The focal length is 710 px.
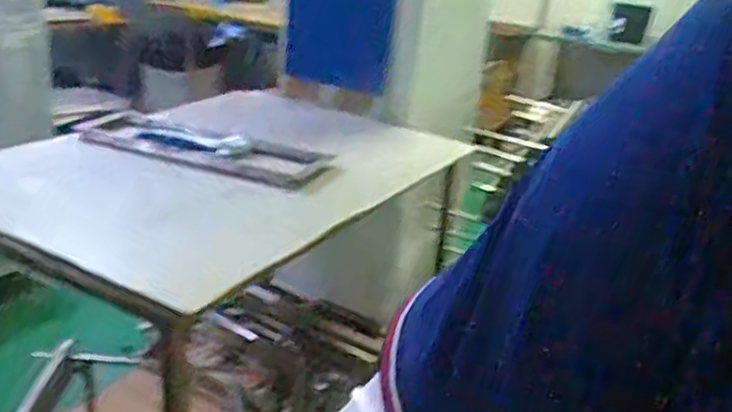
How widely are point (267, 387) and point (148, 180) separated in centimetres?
60.6

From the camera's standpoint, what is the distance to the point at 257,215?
57.58 inches

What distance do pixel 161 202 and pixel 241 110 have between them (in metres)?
0.320

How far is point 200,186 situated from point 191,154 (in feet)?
0.242

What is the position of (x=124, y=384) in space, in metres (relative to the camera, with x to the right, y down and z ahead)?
(-0.541, 0.400, 1.601)

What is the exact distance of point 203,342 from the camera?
176.2 cm

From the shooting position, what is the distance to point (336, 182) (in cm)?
147.9

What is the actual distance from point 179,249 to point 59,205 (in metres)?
0.259

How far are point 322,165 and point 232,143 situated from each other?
0.186 meters

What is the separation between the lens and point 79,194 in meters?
1.470

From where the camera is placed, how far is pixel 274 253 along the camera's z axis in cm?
155.5

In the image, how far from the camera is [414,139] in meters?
1.644

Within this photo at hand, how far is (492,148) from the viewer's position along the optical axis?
1763 mm

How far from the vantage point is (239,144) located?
4.738ft

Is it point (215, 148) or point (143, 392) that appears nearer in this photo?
point (215, 148)

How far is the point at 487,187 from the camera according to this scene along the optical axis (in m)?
1.834

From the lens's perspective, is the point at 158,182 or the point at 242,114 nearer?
the point at 158,182

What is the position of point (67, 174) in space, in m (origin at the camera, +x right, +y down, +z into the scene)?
(-0.600, -0.063, 1.437)

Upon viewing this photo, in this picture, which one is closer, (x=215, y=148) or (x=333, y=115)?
(x=215, y=148)

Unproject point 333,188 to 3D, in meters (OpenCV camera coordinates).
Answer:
(-0.068, -0.036, 1.486)

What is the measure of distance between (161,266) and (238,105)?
16.14 inches
